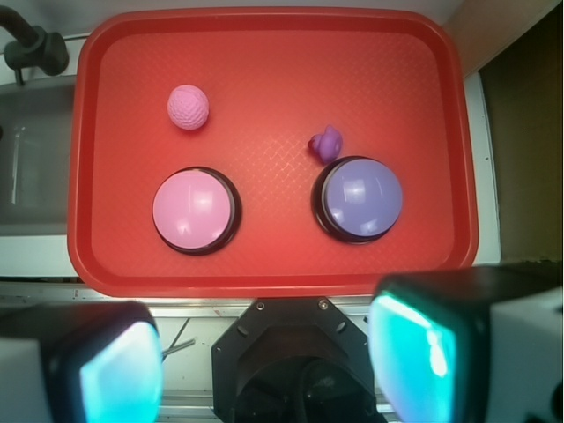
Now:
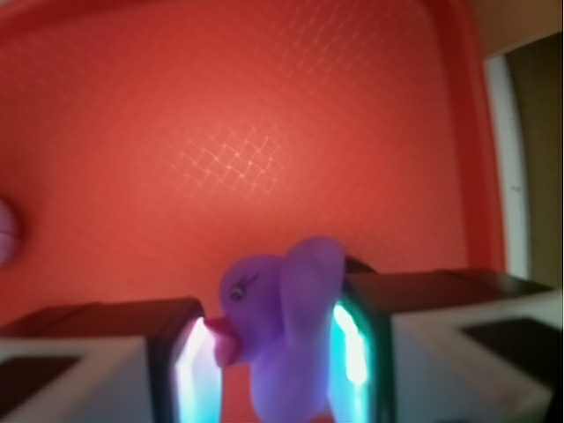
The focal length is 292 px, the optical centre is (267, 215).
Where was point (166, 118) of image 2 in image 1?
[291, 81]
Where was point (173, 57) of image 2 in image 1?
[299, 55]
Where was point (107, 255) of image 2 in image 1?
[246, 141]
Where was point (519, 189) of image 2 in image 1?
[489, 158]
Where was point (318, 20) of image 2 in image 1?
[373, 49]
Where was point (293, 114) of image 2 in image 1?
[354, 90]
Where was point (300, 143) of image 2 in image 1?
[356, 104]
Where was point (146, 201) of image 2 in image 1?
[273, 118]
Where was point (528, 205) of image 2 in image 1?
[495, 170]
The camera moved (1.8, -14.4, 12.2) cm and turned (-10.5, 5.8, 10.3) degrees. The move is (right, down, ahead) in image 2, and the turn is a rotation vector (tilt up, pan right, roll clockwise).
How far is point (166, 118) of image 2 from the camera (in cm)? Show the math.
Same point in image 1: (291, 81)
Lens distortion: small
Corrected for the turn = (291, 81) rotated by (10.5, -5.8, -10.3) degrees = (230, 10)
Disparity in y = 10 − 118 = -108 px
Pixels from centre = 10 − 215 = -205 px
Depth = (focal length × move down − pixels from centre × move ahead) ÷ disparity = (292 × (-14.4) − (-205) × 12.2) ÷ (-108) = (-4204.8 − (-2501)) ÷ (-108) = -1703.8 ÷ (-108) = 15.8 cm
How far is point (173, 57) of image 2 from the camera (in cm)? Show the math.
Same point in image 1: (299, 55)
Lens distortion: small
Corrected for the turn = (299, 55) rotated by (10.5, -5.8, -10.3) degrees = (234, -24)
Disparity in y = -24 − 57 = -81 px
Pixels from centre = -24 − 215 = -239 px
Depth = (focal length × move down − pixels from centre × move ahead) ÷ disparity = (292 × (-14.4) − (-239) × 12.2) ÷ (-81) = (-4204.8 − (-2915.8)) ÷ (-81) = -1289 ÷ (-81) = 15.9 cm
